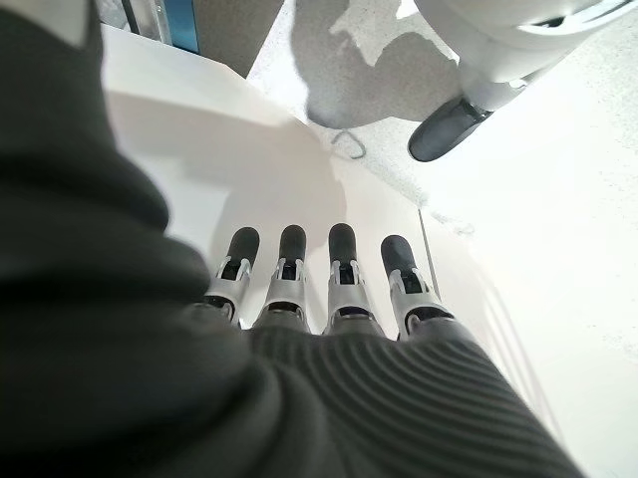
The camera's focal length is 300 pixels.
The spot at (585, 175) — depth (inches)? A rough figure will do. Digits only. Answer: 18
What is the depth value of the spot at (280, 75) (inches)? A rough figure will do. Digits only. Answer: 21
Give the depth of the spot at (390, 48) relative to the camera. [inches] A rough figure will do. Digits only. Answer: 19
What's the range from the camera to the spot at (301, 64) (inches)? A rough figure will do. Digits only. Answer: 20
Work out how far the spot at (345, 129) is from the camera's viewpoint. [inches] A rough figure will do. Digits only. Answer: 21
Need depth of the spot at (288, 31) from the camera. [inches] A rough figure will do. Digits only. Answer: 20
